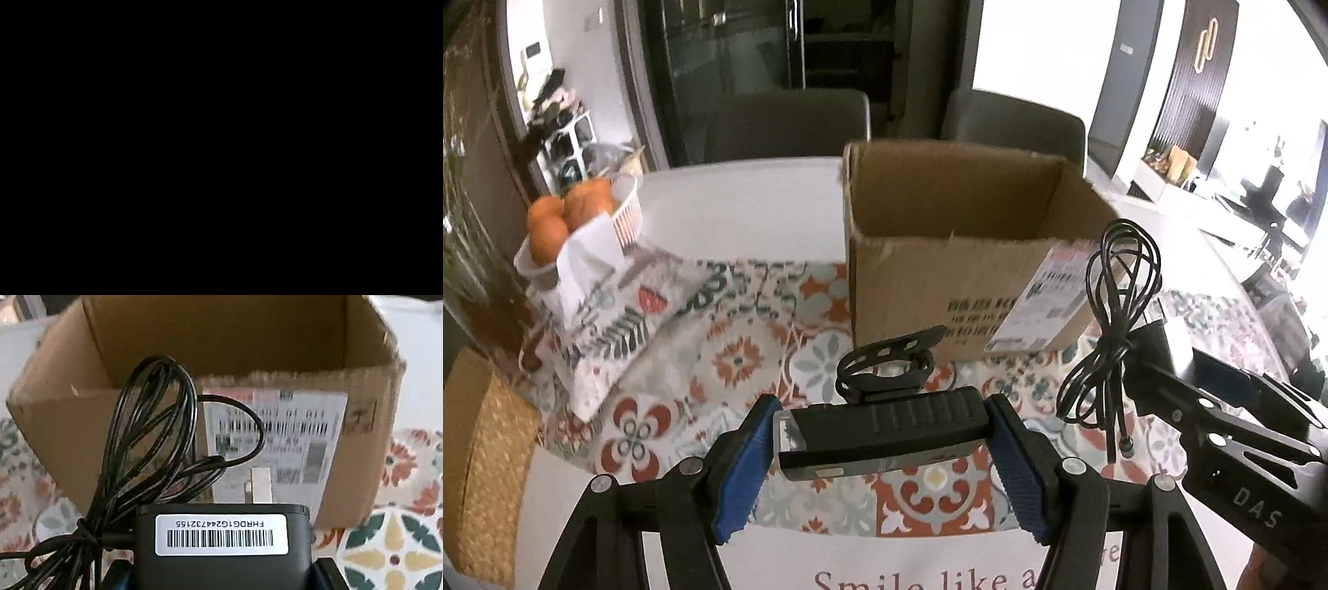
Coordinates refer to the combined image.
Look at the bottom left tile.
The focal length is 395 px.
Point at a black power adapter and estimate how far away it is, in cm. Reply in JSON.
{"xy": [222, 576], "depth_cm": 10.5}
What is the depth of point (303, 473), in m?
0.245
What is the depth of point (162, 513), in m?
0.111
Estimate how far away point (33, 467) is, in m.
0.406
